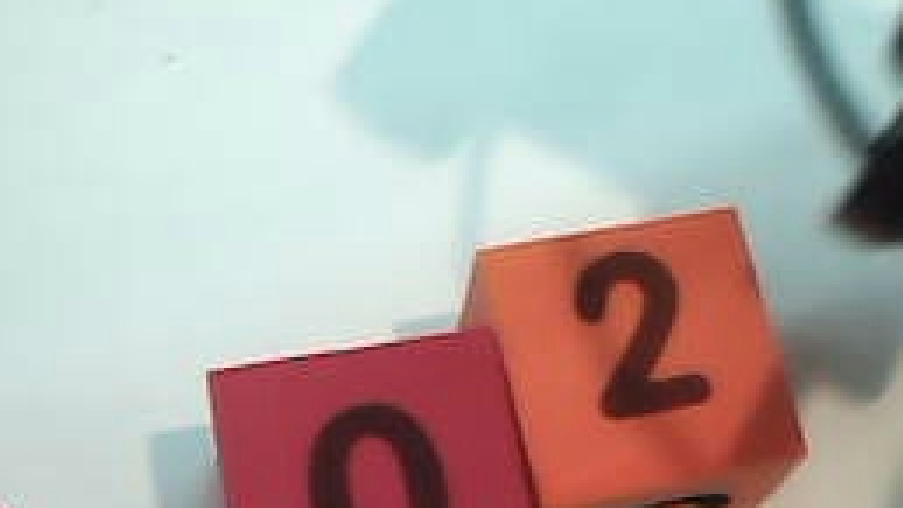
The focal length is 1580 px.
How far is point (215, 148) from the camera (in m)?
0.35
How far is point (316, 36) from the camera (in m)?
0.36
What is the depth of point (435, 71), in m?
0.36
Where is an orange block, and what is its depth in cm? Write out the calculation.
Position in the image: (635, 327)
Edges: (514, 409), (779, 343)
Apparent size = √((779 − 514)² + (409 − 343)²) = 273 px
Physical size ≈ 5.1 cm
Depth = focal length × physical size ÷ apparent size = 1580 × 5.1 ÷ 273 = 29.5 cm
